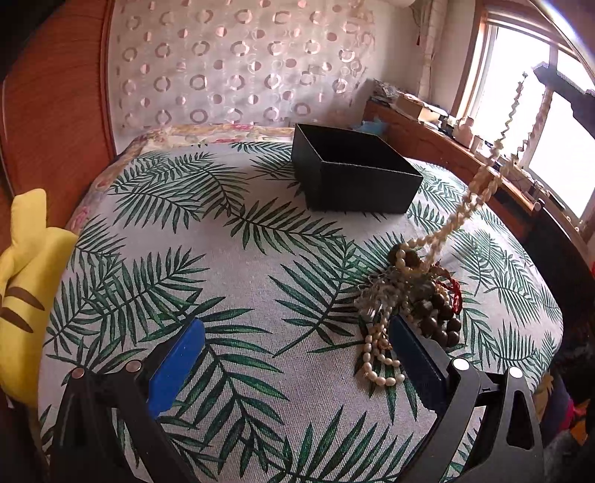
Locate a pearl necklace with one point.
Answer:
(461, 217)

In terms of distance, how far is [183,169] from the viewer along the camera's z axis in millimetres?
268

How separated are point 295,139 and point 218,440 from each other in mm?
318

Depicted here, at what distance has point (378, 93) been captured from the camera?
175.5 cm

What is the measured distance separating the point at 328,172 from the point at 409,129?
1.81m

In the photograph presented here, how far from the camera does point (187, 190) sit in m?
0.23

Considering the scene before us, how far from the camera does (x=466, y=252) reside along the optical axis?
0.782 feet

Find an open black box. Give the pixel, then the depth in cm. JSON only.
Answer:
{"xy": [353, 174], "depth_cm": 20.8}

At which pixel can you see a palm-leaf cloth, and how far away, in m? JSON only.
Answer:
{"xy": [230, 259], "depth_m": 0.177}

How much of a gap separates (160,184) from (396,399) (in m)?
0.32

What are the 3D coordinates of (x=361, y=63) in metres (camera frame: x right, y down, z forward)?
(0.604, -1.790, 1.537)

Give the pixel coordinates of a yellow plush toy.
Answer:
(25, 267)

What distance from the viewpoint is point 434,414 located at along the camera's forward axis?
0.11 metres

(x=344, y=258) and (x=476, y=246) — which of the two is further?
(x=476, y=246)

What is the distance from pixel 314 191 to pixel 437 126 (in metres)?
1.89

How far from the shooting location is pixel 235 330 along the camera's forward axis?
139 mm

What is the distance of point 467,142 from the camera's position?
1194mm

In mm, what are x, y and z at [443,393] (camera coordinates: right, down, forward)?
(50, 48, 55)

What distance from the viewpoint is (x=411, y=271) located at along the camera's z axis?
15.7 centimetres

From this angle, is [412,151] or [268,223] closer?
[268,223]
